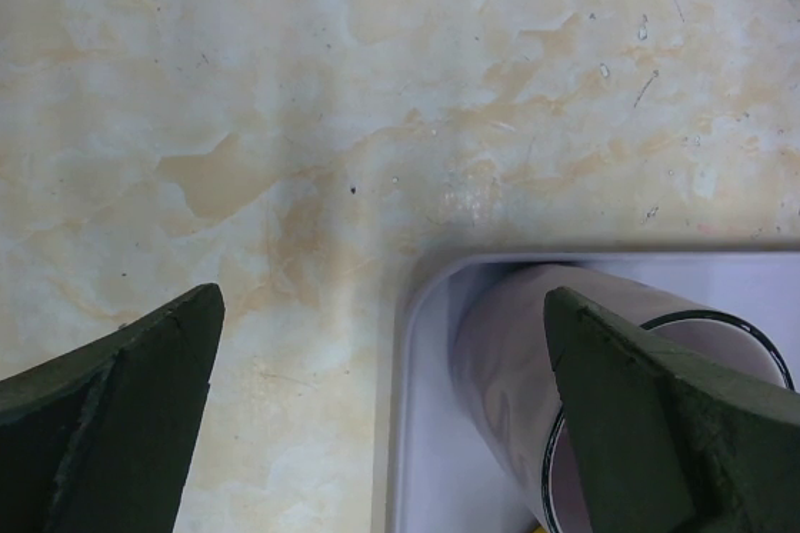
[request] Please check if the fingers are aligned to the purple cup near [515, 372] within 4.4 cm. True or false?
[reply] False.
